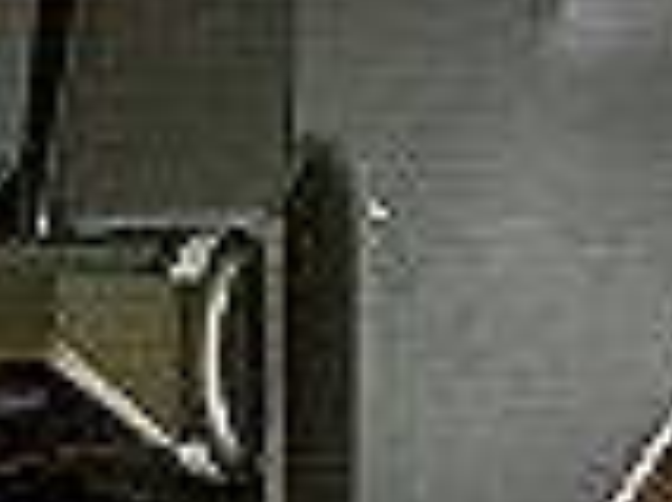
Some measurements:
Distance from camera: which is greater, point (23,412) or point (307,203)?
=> point (307,203)
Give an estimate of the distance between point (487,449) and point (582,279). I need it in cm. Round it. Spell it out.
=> nine centimetres
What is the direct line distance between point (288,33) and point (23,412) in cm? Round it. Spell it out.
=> thirty centimetres
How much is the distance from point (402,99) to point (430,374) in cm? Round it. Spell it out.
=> fourteen centimetres
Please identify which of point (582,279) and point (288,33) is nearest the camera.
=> point (582,279)
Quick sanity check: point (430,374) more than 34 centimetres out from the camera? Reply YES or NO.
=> YES
